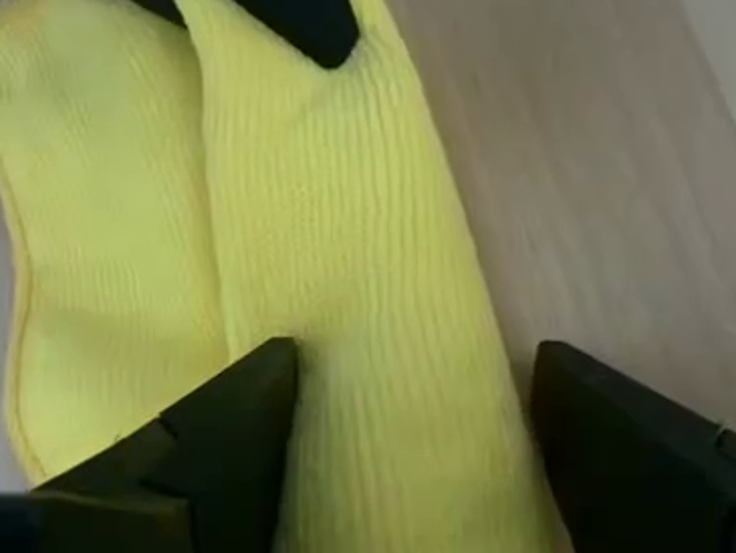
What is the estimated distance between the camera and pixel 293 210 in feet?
0.349

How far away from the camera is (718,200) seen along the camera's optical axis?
0.100 m

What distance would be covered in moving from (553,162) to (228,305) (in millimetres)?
60

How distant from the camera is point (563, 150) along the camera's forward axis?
0.361 ft

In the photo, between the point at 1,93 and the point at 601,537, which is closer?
the point at 601,537

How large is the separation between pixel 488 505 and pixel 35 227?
0.348ft

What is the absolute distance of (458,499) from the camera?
0.312 ft

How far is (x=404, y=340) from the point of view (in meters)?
0.099

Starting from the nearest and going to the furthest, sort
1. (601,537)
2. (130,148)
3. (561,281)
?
(601,537), (561,281), (130,148)

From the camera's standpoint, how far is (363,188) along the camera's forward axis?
10.3 cm

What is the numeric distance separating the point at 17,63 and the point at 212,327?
0.074m

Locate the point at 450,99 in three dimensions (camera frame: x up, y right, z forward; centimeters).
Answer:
(3.2, 1.5, 11.9)

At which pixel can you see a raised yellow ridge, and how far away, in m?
[390,297], 0.100 m

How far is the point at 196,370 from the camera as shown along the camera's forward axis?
0.123 m

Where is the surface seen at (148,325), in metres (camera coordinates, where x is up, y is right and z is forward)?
(-0.010, -0.043, 0.127)

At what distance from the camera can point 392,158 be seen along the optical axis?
104 mm

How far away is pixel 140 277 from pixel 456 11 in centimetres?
8.0
